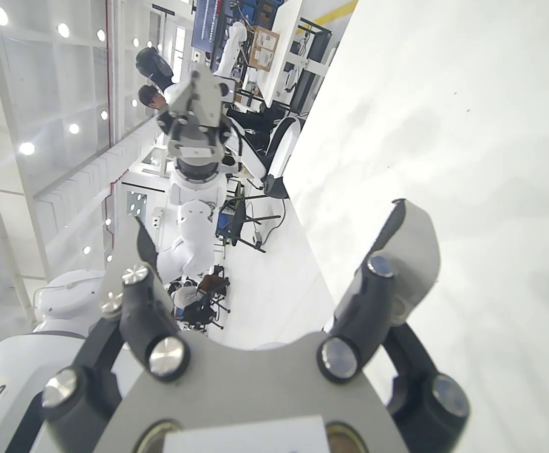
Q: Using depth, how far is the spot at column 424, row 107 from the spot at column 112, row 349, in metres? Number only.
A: 0.338
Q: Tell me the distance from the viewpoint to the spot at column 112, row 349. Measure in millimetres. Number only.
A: 77
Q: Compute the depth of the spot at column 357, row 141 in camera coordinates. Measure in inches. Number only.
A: 13.9
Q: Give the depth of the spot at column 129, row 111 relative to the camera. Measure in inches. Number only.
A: 199.3
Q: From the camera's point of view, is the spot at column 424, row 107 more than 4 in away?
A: Yes
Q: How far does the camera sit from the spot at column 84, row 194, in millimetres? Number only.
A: 4287
